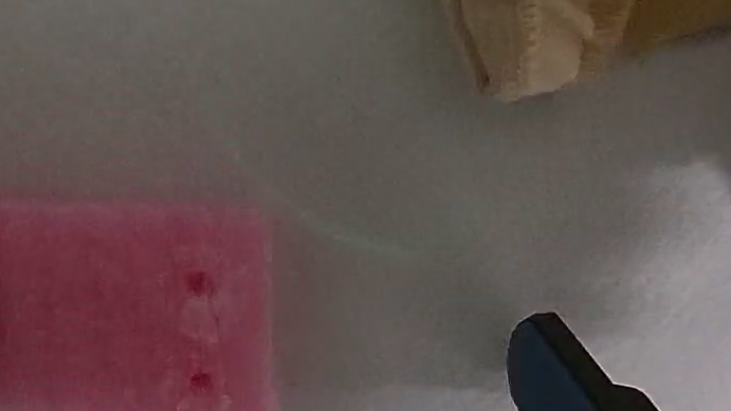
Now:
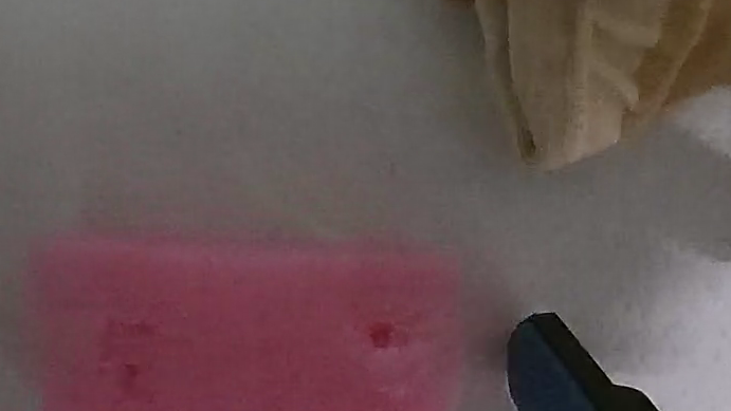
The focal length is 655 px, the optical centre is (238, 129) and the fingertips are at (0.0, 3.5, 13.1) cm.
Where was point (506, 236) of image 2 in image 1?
[470, 178]
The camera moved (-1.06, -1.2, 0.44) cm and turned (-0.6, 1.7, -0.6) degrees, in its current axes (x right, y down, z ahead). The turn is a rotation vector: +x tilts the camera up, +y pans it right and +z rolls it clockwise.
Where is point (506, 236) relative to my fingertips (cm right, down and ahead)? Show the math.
Same point in image 1: (470, 178)
Lens distortion: too large to triangulate
Depth: about 12.2 cm
Right of the camera: about 5.3 cm
Down from the camera: about 2.1 cm
From the fingertips = (right, down, depth) - fingertips = (5.3, 2.1, 12.2) - (0.0, 3.5, 13.1) = (5.3, -1.4, -0.9) cm
Between the fingers? no
